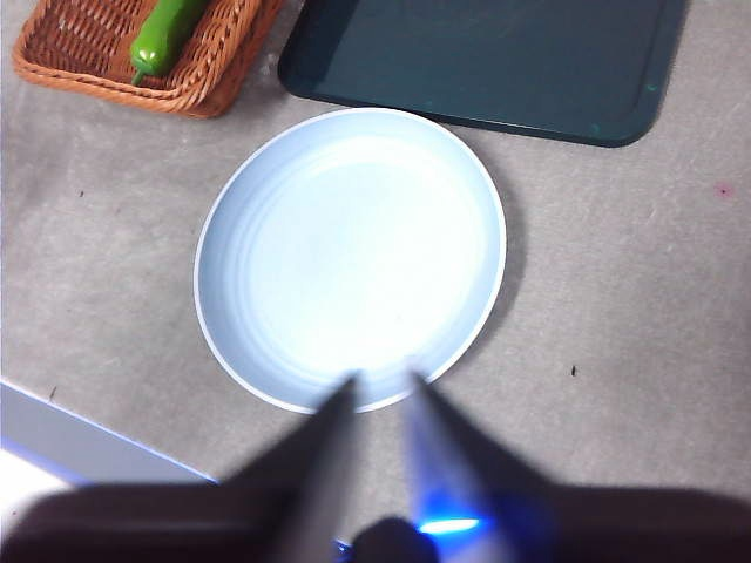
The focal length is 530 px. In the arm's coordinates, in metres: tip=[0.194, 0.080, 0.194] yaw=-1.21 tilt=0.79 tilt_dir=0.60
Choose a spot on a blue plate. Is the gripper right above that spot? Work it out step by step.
Blue plate: pixel (351, 251)
Where the gripper would land: (464, 461)
Gap right in the image ≈ -0.068 m
Gap up in the image ≈ 0.132 m
Image right, in the arm's axes = (cos(yaw), sin(yaw)) = (cos(-1.21), sin(-1.21)) = (0.353, -0.936)
Image up, in the arm's axes = (-sin(yaw), cos(yaw)) = (0.936, 0.353)
Move = gap right · image right + gap up · image up = -0.068 · (0.353, -0.936) + 0.132 · (0.936, 0.353) = (0.100, 0.110) m
Goal = tip + move = (0.194, 0.080) + (0.100, 0.110) = (0.294, 0.190) m
Distance to move = √(0.100² + 0.110²) = 0.149 m
Lined up (within 0.02 m)? 0.149 ≥ 0.02, so no
